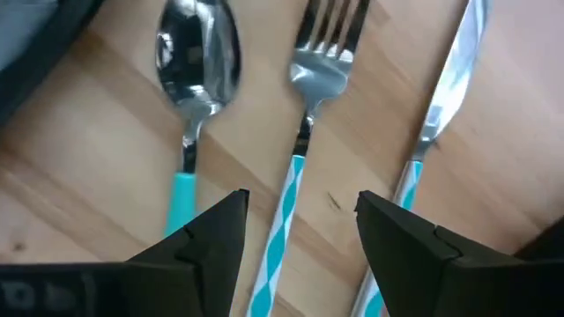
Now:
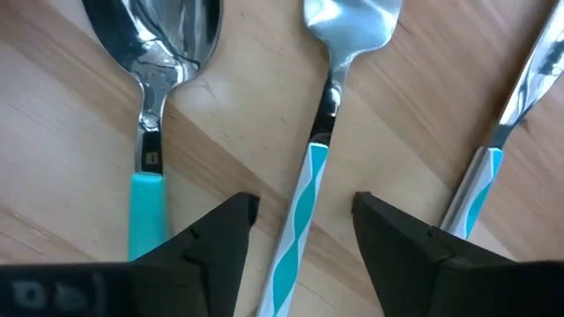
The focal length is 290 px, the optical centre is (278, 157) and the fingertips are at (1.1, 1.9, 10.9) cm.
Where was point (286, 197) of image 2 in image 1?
[277, 193]
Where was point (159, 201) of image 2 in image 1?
[191, 192]
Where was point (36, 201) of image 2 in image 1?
[110, 191]
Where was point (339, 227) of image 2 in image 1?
[314, 217]
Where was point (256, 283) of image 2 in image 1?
[255, 260]
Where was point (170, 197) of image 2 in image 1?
[198, 191]
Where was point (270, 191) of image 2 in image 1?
[266, 188]
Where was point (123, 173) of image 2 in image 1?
[169, 175]
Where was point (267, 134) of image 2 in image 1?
[264, 149]
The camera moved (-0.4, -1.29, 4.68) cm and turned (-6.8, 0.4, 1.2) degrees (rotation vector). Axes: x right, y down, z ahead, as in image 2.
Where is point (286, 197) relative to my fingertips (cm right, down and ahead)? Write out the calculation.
Match in image 1: (277, 193)
Lens distortion: small
Corrected for the turn = (277, 193) rotated by (6.8, -0.4, -1.2) degrees = (275, 158)
Shift in y = 158 - 197 = -39 px
Pixels from centre = 158 - 157 = 1 px
Depth = (focal length · move down - pixels from centre · move ahead) / shift = (290 · (-1.29) - 1 · 4.68) / (-39) = (-374.1 - 4.68) / (-39) = -378.78 / (-39) = 9.7 cm
Right of the camera = (x - centre x) · depth / focal length = (286 - 278) · 9.7 / 290 = 0.3 cm
Down from the camera = (y - centre y) · depth / focal length = (197 - 157) · 9.7 / 290 = 1.3 cm
From the fingertips = (right, down, depth) - fingertips = (0.3, 1.3, 9.7) - (1.1, 1.9, 10.9) = (-0.8, -0.6, -1.2) cm
Between the fingers? yes
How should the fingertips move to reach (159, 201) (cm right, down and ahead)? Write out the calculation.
Match in image 1: (191, 192)
Lens distortion: small
Corrected for the turn = (191, 192) rotated by (6.8, -0.4, -1.2) degrees = (190, 159)
Shift in y = 159 - 201 = -42 px
Pixels from centre = 159 - 157 = 2 px
Depth = (focal length · move down - pixels from centre · move ahead) / shift = (290 · (-1.29) - 2 · 4.68) / (-42) = (-374.1 - 9.36) / (-42) = -383.46 / (-42) = 9.1 cm
Right of the camera = (x - centre x) · depth / focal length = (159 - 278) · 9.1 / 290 = -3.7 cm
Down from the camera = (y - centre y) · depth / focal length = (201 - 157) · 9.1 / 290 = 1.4 cm
From the fingertips = (right, down, depth) - fingertips = (-3.7, 1.4, 9.1) - (1.1, 1.9, 10.9) = (-4.8, -0.5, -1.8) cm
Between the fingers? maybe
